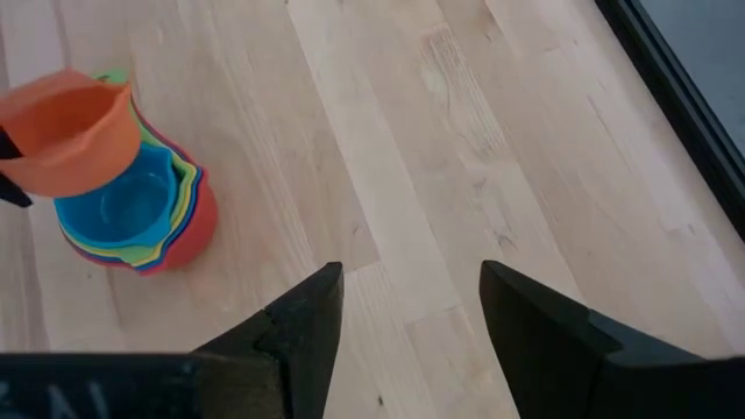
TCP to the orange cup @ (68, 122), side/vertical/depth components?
150 mm left; 34 mm up; 78 mm forward

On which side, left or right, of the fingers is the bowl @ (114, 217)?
left

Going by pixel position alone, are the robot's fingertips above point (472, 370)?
yes

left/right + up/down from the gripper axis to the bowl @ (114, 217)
172 mm left; 29 mm down

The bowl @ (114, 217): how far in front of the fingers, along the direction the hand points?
about 121 mm

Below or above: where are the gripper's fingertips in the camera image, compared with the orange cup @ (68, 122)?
below

